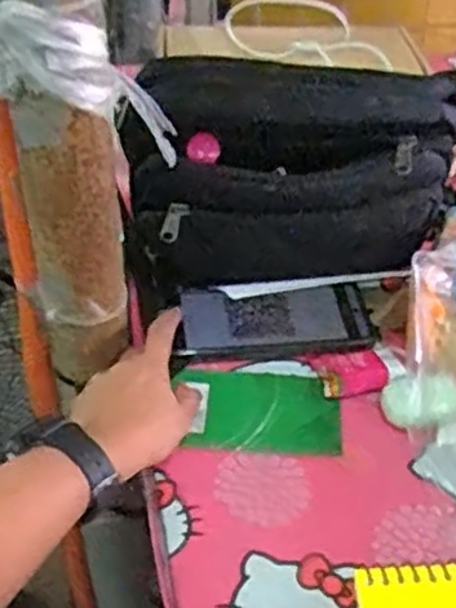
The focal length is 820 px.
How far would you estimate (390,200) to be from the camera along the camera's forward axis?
631 millimetres

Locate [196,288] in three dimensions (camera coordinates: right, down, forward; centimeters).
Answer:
(-2.4, -1.0, 64.2)

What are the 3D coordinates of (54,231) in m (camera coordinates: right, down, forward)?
(-0.111, -0.044, 0.542)

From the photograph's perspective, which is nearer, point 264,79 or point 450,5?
point 264,79

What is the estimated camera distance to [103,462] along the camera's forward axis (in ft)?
1.54

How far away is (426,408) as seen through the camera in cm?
56.0

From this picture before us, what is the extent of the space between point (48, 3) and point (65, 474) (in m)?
0.25

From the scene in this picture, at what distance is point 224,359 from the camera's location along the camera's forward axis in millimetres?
633

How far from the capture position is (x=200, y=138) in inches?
23.74

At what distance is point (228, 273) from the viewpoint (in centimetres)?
63.9

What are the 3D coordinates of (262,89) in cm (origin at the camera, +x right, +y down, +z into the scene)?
(2.5, -14.6, 60.1)

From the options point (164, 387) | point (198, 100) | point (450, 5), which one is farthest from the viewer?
point (450, 5)

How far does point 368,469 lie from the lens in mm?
552

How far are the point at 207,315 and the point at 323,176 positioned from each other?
0.443 ft

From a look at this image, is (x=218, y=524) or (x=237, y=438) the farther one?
(x=237, y=438)

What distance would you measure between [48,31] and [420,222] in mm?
333

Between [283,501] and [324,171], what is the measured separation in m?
0.25

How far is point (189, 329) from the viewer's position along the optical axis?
2.105 ft

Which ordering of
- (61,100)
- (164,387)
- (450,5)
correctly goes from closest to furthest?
(61,100), (164,387), (450,5)

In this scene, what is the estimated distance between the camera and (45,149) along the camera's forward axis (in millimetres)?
500

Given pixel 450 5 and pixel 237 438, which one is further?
pixel 450 5

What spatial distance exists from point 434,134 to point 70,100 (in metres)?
0.28

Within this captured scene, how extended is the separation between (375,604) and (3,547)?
0.633ft
